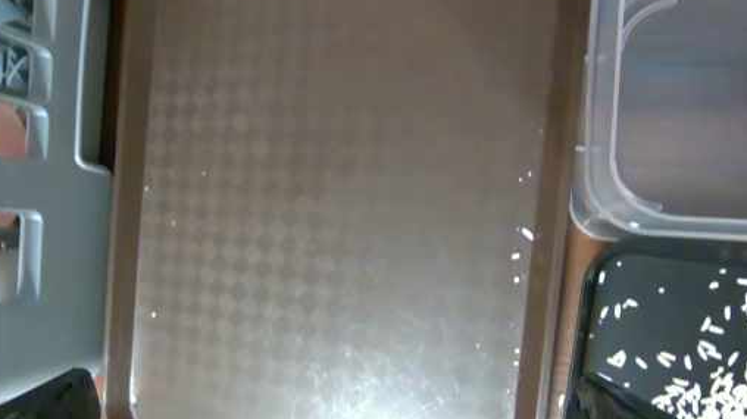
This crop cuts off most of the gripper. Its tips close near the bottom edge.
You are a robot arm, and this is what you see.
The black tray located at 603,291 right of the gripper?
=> Yes
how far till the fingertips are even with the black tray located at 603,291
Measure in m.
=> 0.134
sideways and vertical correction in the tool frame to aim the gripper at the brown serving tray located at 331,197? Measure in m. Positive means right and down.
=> 0.002, 0.029
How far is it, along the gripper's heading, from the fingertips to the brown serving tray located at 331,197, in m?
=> 0.209
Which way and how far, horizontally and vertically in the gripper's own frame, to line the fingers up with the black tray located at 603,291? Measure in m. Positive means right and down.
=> 0.138, 0.051
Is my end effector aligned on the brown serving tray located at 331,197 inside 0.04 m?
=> Yes
